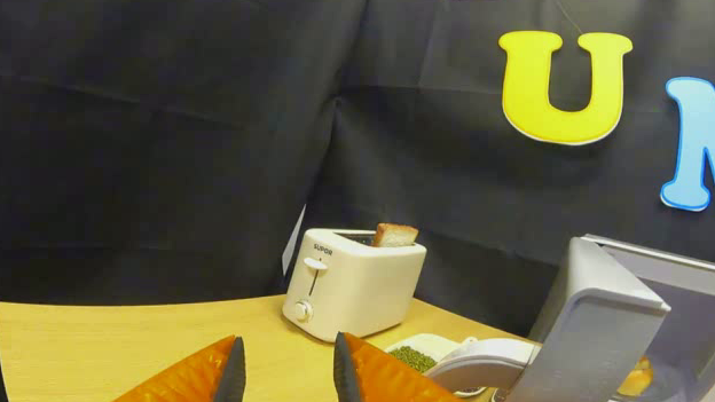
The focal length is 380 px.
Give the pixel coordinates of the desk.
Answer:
(69, 348)

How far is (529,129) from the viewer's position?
0.684 m

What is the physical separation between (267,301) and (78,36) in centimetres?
62.6

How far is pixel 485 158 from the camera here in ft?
2.416

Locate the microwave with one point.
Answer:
(682, 337)

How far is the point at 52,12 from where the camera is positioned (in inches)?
15.85

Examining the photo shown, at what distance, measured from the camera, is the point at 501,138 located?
0.719 meters

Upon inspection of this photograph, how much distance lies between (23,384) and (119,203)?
1.588ft

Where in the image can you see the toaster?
[352,282]

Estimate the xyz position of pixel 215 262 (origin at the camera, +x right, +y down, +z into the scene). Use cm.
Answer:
(-31.4, 16.3, 79.2)

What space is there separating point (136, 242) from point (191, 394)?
674 millimetres

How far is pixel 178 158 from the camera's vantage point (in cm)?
67.7

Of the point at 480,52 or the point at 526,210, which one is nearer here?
the point at 526,210

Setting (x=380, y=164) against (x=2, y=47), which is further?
(x=380, y=164)

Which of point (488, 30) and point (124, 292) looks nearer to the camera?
point (124, 292)

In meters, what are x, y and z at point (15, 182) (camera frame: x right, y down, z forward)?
(-0.573, -0.032, 0.441)

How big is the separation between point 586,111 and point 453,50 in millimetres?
366

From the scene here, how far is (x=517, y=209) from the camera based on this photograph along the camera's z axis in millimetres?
684

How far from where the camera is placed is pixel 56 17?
41.3 centimetres

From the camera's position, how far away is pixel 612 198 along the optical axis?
1.861 feet
